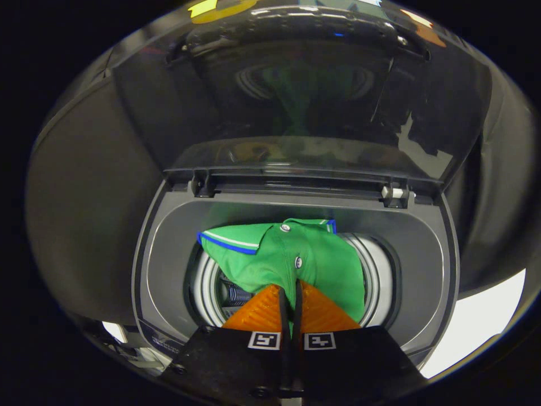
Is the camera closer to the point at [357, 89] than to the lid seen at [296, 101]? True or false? True.
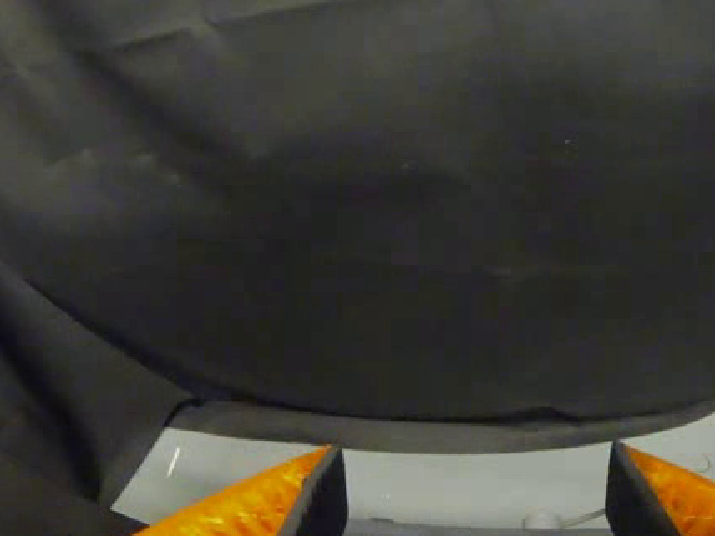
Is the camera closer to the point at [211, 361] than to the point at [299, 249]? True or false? False.
